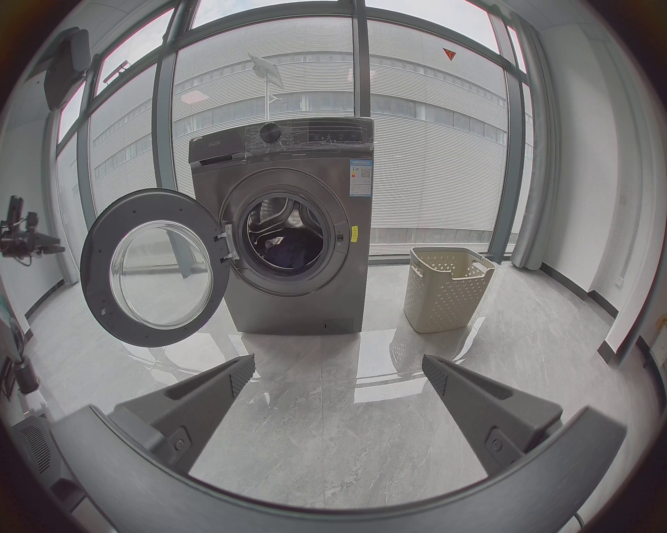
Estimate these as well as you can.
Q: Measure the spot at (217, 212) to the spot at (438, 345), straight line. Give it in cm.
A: about 103.3 centimeters
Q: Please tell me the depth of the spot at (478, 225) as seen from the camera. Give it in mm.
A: about 1425 millimeters
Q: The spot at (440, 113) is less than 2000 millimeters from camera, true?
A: yes
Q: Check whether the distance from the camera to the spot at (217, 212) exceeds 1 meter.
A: no
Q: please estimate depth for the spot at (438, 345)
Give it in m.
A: about 0.709 meters
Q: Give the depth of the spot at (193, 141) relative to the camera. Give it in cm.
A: about 40.8 centimeters
